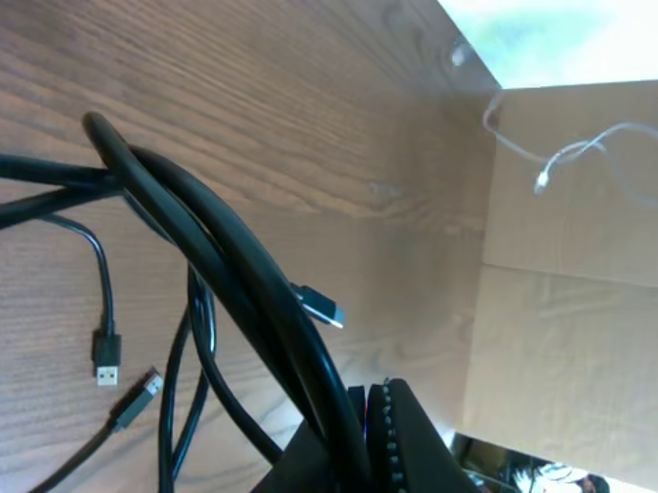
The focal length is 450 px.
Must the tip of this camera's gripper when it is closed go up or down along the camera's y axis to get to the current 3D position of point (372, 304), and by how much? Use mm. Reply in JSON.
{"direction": "down", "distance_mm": 46}

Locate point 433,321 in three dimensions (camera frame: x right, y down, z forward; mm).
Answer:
(195, 138, 812)

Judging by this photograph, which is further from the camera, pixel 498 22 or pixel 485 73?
pixel 485 73

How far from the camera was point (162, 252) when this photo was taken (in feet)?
1.124

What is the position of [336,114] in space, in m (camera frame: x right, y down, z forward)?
(0.009, -0.147, 0.495)

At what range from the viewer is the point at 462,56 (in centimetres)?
77.4

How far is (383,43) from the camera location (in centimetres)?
55.5

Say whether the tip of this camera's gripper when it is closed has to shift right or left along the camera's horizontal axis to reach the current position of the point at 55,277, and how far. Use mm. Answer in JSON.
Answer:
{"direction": "left", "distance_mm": 173}

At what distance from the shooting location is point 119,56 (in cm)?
29.9

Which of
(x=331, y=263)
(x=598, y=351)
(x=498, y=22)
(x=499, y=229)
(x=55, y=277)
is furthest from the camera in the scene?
(x=499, y=229)

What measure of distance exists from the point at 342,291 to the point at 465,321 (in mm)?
526

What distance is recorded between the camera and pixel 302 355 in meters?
0.072

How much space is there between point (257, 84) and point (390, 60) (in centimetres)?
24.6

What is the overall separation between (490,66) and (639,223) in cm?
43.7

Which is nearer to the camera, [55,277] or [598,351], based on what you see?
[55,277]

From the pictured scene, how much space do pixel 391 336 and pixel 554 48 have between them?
593 mm

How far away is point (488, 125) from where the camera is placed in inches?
37.06

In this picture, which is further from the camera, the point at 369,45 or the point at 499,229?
the point at 499,229

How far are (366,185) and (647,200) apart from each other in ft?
2.097

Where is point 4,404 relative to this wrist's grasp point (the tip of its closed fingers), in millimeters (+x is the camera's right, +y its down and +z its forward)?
(-194, 58, 177)

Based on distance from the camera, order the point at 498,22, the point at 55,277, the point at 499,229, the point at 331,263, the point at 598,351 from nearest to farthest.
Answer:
the point at 55,277 < the point at 331,263 < the point at 498,22 < the point at 598,351 < the point at 499,229

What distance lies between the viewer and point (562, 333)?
0.917 m

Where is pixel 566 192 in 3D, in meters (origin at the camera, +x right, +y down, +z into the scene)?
(0.509, -0.116, 0.910)

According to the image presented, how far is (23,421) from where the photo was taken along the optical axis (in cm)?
28.1

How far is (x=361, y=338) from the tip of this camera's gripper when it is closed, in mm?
513

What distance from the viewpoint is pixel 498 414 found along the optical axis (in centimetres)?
99.5

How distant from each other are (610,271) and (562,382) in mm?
259
